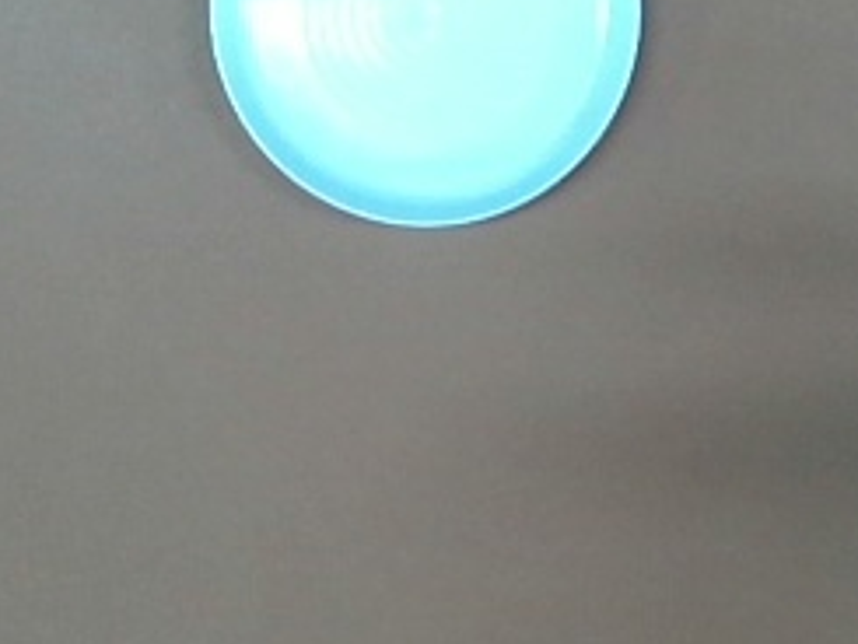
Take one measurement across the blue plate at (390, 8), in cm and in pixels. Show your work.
True size ≈ 18.5 cm
Edge pixels: (211, 8), (639, 8)
Apparent size = 639 - 211 = 428 px
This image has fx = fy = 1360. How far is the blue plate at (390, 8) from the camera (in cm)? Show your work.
Depth = focal length × true size / apparent size = 1360 × 18.5 / 428 = 58.8 cm
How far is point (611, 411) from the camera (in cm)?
62.7
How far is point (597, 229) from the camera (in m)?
0.617
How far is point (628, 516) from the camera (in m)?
0.634
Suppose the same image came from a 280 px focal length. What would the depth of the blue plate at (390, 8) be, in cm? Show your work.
Depth = focal length × true size / apparent size = 280 × 18.5 / 428 = 12.1 cm
